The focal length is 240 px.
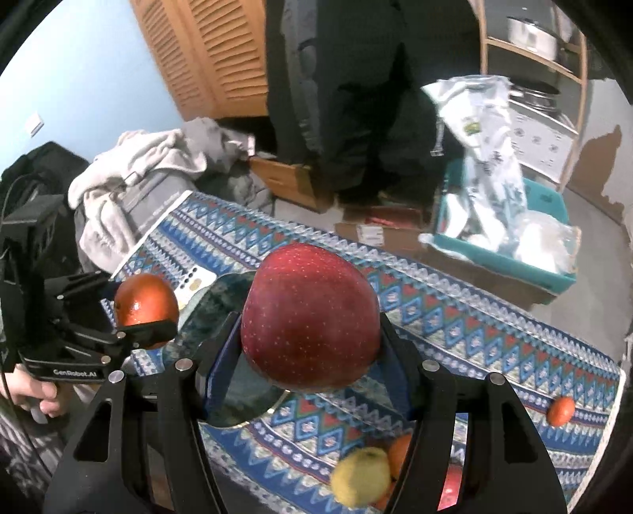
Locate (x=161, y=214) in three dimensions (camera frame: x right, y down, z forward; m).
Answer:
(-0.412, -0.119, 0.603)

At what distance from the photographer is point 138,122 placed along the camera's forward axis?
84.5 cm

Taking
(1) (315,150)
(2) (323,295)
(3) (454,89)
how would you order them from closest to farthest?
(2) (323,295) < (3) (454,89) < (1) (315,150)

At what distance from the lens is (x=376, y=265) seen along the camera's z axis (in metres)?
0.355

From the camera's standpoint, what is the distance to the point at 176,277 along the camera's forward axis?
1.564 ft

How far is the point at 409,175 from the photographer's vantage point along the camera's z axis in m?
0.539

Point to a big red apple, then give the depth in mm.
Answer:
(311, 320), 81 mm

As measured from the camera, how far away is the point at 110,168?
0.510 metres

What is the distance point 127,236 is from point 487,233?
0.851 meters

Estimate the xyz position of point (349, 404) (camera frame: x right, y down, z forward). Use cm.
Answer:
(5.3, 18.4, 26.0)

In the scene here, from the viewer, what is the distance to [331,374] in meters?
0.084

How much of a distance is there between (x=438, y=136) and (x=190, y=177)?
2.141 feet

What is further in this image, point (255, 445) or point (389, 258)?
point (389, 258)

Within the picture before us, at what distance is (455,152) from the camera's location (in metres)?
0.414

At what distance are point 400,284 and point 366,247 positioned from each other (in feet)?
0.282

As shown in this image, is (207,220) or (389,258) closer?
(389,258)

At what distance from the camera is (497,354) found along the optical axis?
24.2 cm

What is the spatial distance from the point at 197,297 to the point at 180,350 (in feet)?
0.354
